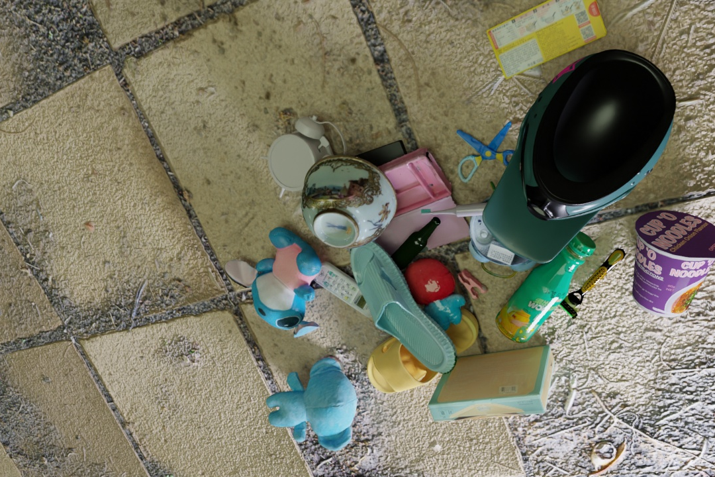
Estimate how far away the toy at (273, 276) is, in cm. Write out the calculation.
Opposite edges: (236, 259), (296, 337)
Real size across the line of sight ≈ 18.2 cm
Apparent size = √((296 − 236)² + (337 − 259)²) = 98 px
Focal length ≈ 610 px
Depth = focal length × real size / apparent size = 610 × 18.2 / 98 = 113.3 cm
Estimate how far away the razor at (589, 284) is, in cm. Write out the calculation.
Opposite edges: (620, 248), (567, 312)
Real size across the line of sight ≈ 13.3 cm
Apparent size = √((620 − 567)² + (312 − 248)²) = 83 px
Depth = focal length × real size / apparent size = 610 × 13.3 / 83 = 97.7 cm
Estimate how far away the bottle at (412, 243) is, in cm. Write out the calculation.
Opposite edges: (438, 217), (396, 264)
Real size across the line of sight ≈ 10.6 cm
Apparent size = √((438 − 396)² + (264 − 217)²) = 63 px
Depth = focal length × real size / apparent size = 610 × 10.6 / 63 = 102.6 cm
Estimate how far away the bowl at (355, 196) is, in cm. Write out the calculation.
Opposite edges: (301, 201), (397, 201)
Real size across the line of sight ≈ 15.2 cm
Apparent size = 397 − 301 = 96 px
Depth = focal length × real size / apparent size = 610 × 15.2 / 96 = 96.6 cm
